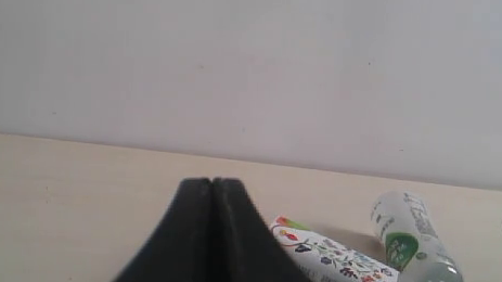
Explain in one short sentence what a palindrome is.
A palindrome is a word or phrase that reads the same forwards and backwards, such as "level".
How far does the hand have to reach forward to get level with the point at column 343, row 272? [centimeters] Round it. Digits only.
25
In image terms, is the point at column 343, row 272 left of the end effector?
No
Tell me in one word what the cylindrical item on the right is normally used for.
Storage
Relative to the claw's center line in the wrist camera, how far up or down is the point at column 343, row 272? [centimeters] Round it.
down: 23
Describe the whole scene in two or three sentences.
A light wooden-looking surface stretches back to a plain pale wall. Near the bottom right are a cylindrical container in pale green and white and a flatter item with a colourful printed pattern. A dark, pointed shape, probably part of the gripper, rises from the bottom edge near the middle.
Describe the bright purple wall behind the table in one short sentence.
The wall isn't bright purple; it is plain and pale, close to white.
